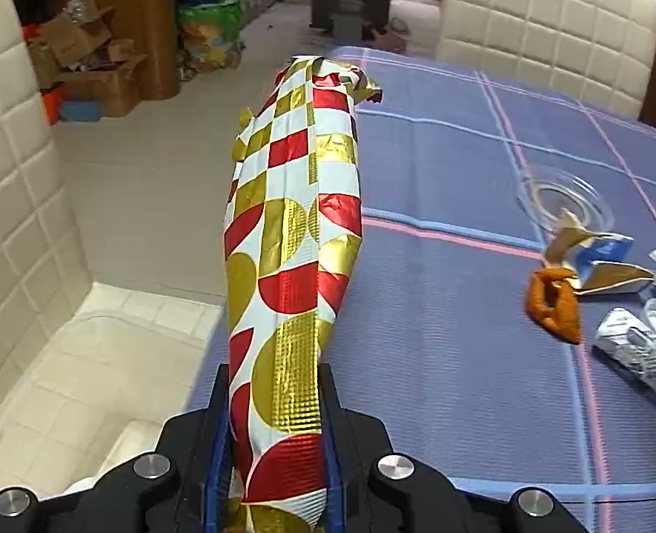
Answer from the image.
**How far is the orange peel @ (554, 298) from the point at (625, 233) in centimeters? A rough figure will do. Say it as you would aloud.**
fifteen centimetres

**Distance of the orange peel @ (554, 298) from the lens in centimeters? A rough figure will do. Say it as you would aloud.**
twenty-five centimetres

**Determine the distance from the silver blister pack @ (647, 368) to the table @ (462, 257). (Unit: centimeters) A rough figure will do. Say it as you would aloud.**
thirteen centimetres

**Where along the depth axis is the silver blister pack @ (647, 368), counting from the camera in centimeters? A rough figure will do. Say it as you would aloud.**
twenty-one centimetres

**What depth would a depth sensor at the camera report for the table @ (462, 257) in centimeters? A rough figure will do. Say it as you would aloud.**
twenty-eight centimetres

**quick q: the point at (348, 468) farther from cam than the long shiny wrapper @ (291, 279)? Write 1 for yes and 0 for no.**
0

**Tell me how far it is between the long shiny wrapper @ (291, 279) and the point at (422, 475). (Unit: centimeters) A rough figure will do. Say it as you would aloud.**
five centimetres

